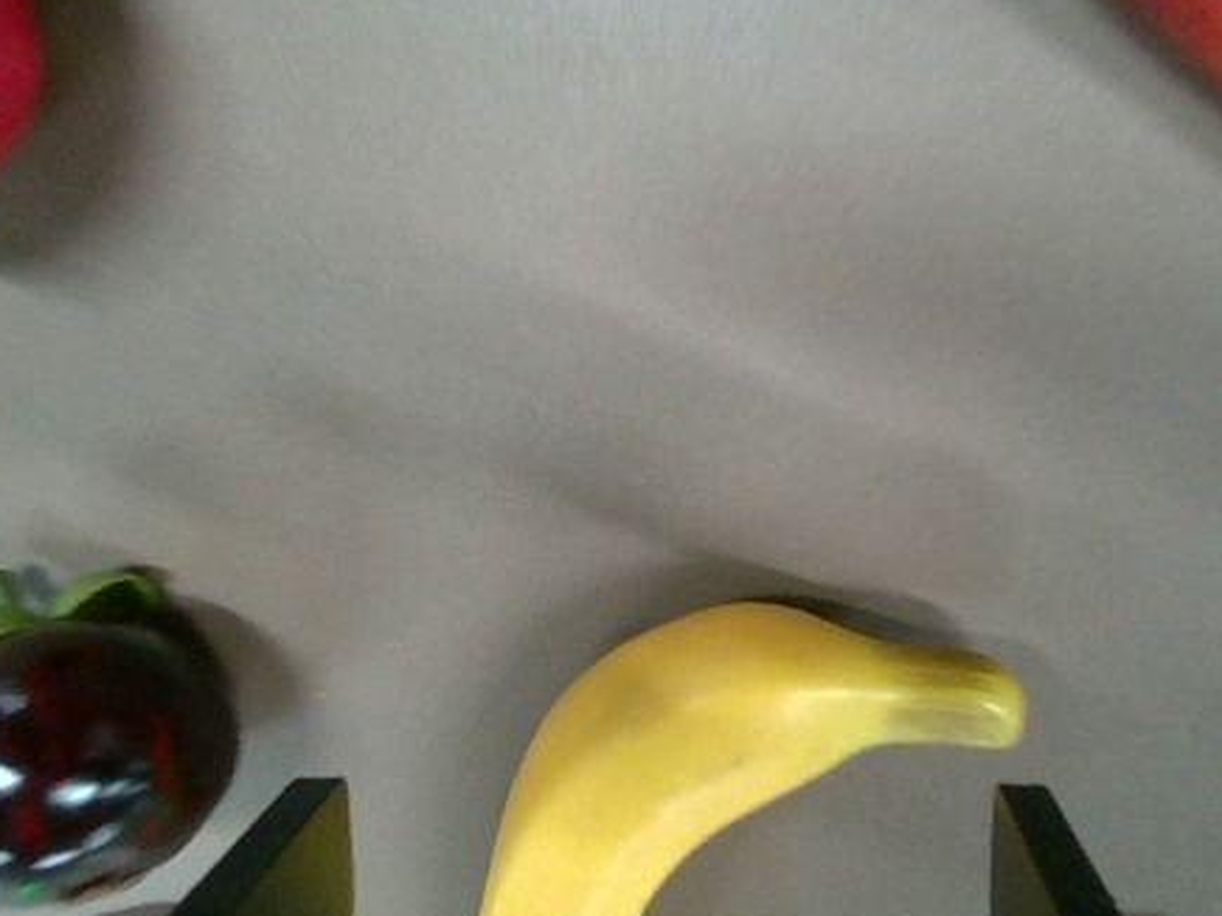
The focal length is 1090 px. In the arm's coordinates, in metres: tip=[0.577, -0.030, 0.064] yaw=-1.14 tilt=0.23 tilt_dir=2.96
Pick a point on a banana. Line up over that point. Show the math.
Banana: pixel (726, 706)
Where the gripper would land: (707, 720)
Offset right in the image ≈ 0.003 m
Offset up in the image ≈ 0.002 m
Image right, in the arm's axes = (cos(yaw), sin(yaw)) = (cos(-1.14), sin(-1.14)) = (0.418, -0.909)
Image up, in the arm's axes = (-sin(yaw), cos(yaw)) = (0.909, 0.418)
Move = offset right * image right + offset up * image up = 0.003 * (0.418, -0.909) + 0.002 * (0.909, 0.418) = (0.003, -0.002) m
Goal = tip + move = (0.577, -0.030) + (0.003, -0.002) = (0.580, -0.032) m
Distance to move = sqrt(0.003^2 + (-0.002)^2) = 0.004 m
Already lined up (within 0.02 m)? 0.004 < 0.02, so yes
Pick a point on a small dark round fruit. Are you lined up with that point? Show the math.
Small dark round fruit: pixel (71, 757)
Where the gripper would land: (707, 720)
Offset right in the image ≈ -0.121 m
Offset up in the image ≈ -0.008 m
Image right, in the arm's axes = (cos(yaw), sin(yaw)) = (cos(-1.14), sin(-1.14)) = (0.418, -0.909)
Image up, in the arm's axes = (-sin(yaw), cos(yaw)) = (0.909, 0.418)
Move = offset right * image right + offset up * image up = -0.121 * (0.418, -0.909) + (-0.008) * (0.909, 0.418) = (-0.058, 0.107) m
Goal = tip + move = (0.577, -0.030) + (-0.058, 0.107) = (0.519, 0.077) m
Distance to move = sqrt((-0.058)^2 + 0.107^2) = 0.122 m
Lined up (within 0.02 m)? 0.122 >= 0.02, so no
